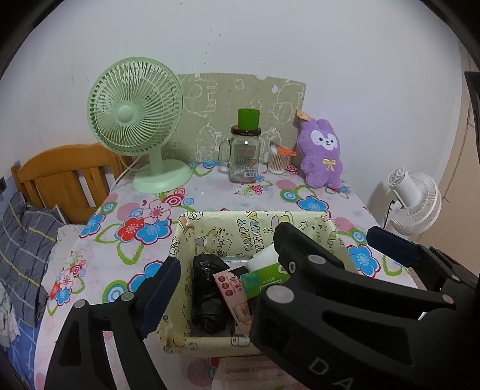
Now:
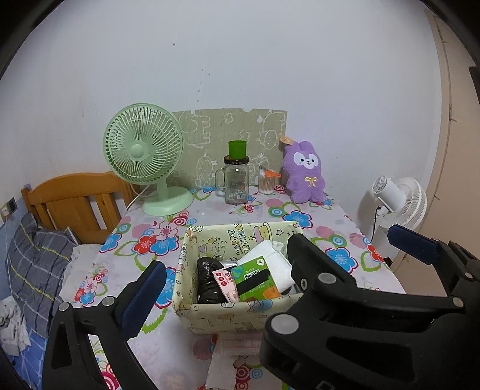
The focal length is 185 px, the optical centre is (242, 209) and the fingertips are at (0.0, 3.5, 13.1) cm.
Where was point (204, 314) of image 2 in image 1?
[204, 350]
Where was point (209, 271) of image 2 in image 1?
[209, 275]
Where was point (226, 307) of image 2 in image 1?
[237, 346]
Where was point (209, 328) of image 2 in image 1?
[209, 355]
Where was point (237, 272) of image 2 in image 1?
[249, 281]
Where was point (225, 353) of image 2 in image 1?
[230, 387]
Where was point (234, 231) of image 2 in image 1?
[245, 221]
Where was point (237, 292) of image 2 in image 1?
[247, 305]
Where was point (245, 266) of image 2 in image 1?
[261, 274]
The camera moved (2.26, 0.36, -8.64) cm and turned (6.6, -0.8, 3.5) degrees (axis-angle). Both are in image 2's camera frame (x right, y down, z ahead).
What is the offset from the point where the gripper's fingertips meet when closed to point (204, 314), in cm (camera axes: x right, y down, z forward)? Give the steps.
Same point in image 1: (204, 350)
Lens distortion: too large to triangulate
Depth ≈ 18.1 cm
Right of the camera ≈ -4.2 cm
Down from the camera ≈ 11.7 cm
Offset = (right, down, depth) - fingertips = (-4.2, 11.7, 18.1) - (0.0, 3.5, 13.1) = (-4.2, 8.2, 5.0) cm
Would the fingertips close on that exact spot? no
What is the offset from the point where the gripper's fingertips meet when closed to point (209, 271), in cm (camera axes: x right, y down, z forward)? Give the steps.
Same point in image 1: (209, 275)
Lens distortion: small
Without the rotation = (209, 275) rotated by (-6.6, 0.8, -3.5) degrees = (215, 302)
Parallax in y = 302 - 271 = 31 px
Pixels from centre = 302 - 209 = 93 px
Depth = (focal length · move down - pixels from centre · move ahead) / parallax = (185 · 0.36 - 93 · (-8.64)) / 31 = (66.6 - (-803.52)) / 31 = 870.12 / 31 = 28.1 cm
Right of the camera ≈ -5.2 cm
Down from the camera ≈ 10.0 cm
Offset = (right, down, depth) - fingertips = (-5.2, 10.0, 28.1) - (0.0, 3.5, 13.1) = (-5.2, 6.5, 15.0) cm
Would the fingertips close on that exact spot? no
